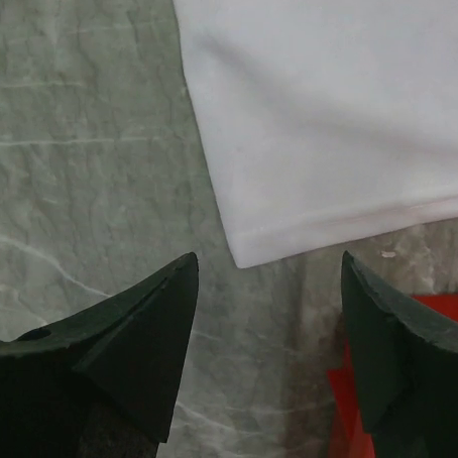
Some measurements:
Q1. Is the gripper lined up with the white cloth at x=368, y=104 to within 2 centimeters? Reply YES or NO.
A1. NO

Q2. What's the remaining forward stroke to the white cloth at x=368, y=104? Answer in cm.
A2. 7 centimeters

